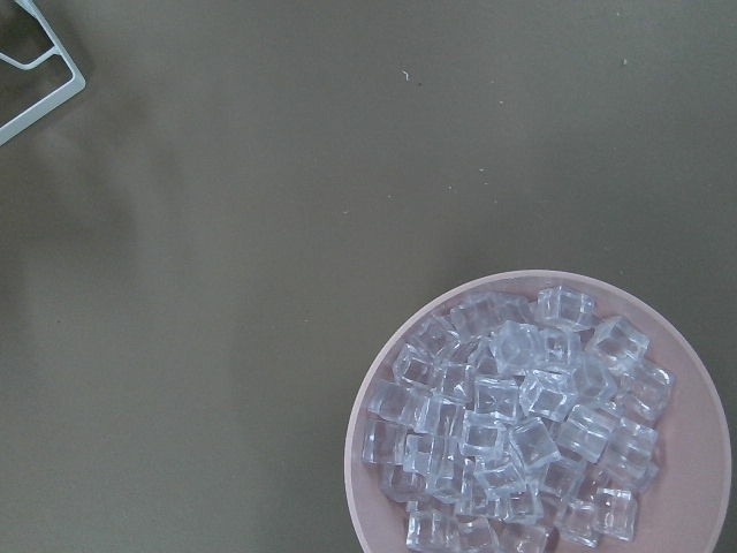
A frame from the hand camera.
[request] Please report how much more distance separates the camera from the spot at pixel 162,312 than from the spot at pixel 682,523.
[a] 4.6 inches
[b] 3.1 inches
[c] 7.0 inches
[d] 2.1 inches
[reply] [b] 3.1 inches
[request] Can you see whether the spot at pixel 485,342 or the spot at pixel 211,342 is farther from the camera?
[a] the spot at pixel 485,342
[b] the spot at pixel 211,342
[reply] [b] the spot at pixel 211,342
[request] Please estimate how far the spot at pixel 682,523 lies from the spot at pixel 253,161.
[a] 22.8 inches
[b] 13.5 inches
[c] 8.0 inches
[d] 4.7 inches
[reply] [b] 13.5 inches
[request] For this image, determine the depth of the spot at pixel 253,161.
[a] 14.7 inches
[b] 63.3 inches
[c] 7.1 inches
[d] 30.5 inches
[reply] [a] 14.7 inches
